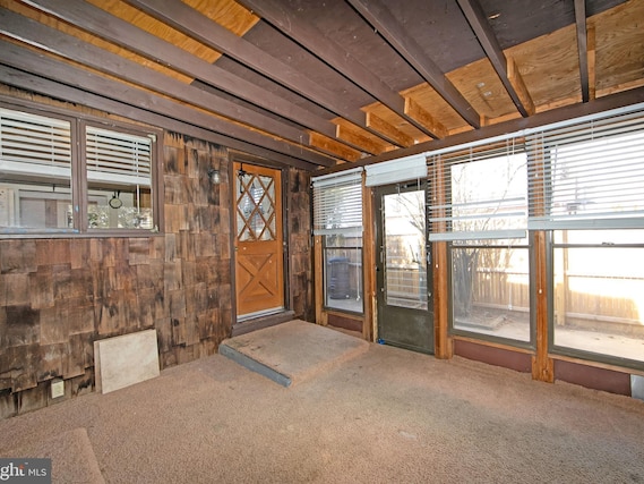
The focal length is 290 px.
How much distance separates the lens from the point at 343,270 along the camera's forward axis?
14.7 feet

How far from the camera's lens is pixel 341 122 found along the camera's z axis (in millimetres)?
3122

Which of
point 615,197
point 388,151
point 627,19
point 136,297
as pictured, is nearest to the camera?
point 627,19

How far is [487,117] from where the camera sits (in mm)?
2969

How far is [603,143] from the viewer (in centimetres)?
229

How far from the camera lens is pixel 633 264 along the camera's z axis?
228 centimetres

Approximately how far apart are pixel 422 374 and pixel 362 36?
293 centimetres

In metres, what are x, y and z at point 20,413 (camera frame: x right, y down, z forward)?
(-2.35, 1.34, 2.42)

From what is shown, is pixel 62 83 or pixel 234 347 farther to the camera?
pixel 234 347

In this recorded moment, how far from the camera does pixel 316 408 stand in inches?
93.7

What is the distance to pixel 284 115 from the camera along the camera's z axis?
256 cm

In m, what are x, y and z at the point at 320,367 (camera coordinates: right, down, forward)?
(0.00, 1.27, 2.98)

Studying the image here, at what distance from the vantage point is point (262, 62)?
6.28ft

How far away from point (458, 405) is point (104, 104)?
3848mm

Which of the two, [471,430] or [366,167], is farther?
[366,167]

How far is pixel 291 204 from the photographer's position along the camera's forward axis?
4.44 m

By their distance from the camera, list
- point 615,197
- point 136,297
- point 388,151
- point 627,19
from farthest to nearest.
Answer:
1. point 388,151
2. point 136,297
3. point 615,197
4. point 627,19

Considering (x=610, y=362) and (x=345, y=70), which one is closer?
(x=345, y=70)

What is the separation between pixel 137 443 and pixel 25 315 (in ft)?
4.63

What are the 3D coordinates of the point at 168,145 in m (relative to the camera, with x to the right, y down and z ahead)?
(-1.62, -1.02, 3.20)

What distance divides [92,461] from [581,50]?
12.5 feet

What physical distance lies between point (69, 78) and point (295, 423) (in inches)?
115

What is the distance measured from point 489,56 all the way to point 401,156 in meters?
1.79
